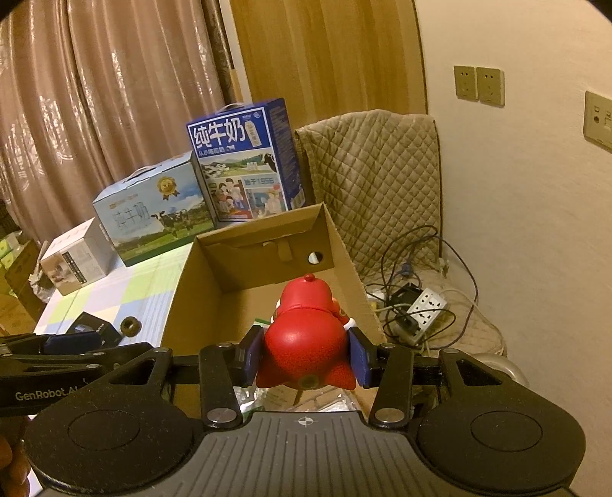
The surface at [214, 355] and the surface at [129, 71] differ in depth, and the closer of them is the surface at [214, 355].
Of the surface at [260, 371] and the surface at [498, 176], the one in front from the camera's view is the surface at [260, 371].
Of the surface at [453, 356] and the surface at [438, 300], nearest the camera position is the surface at [453, 356].
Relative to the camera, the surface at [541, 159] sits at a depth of 0.400 metres.
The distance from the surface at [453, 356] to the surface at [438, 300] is 0.691 metres.
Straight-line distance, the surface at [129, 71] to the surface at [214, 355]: 1.662 metres.
